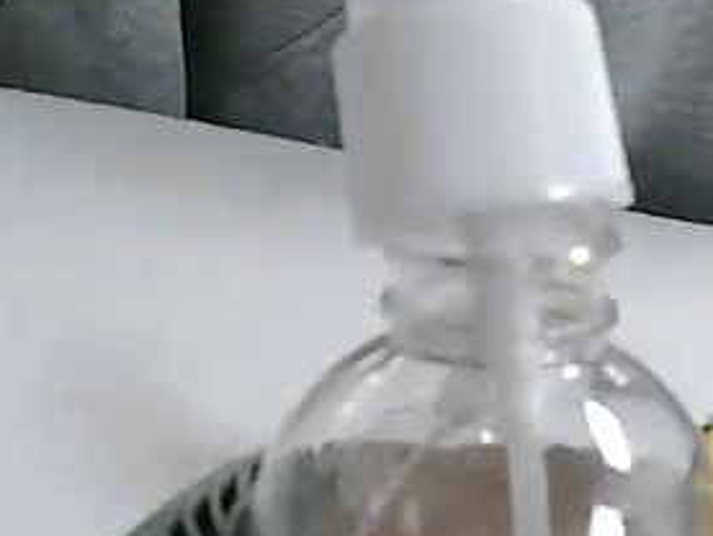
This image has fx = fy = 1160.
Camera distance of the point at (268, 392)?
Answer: 371 millimetres
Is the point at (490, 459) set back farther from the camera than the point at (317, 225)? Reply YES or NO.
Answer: NO
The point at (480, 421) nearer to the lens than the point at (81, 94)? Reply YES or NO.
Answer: YES
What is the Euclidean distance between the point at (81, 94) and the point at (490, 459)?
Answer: 410 millimetres
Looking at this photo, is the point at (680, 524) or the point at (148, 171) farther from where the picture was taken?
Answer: The point at (148, 171)
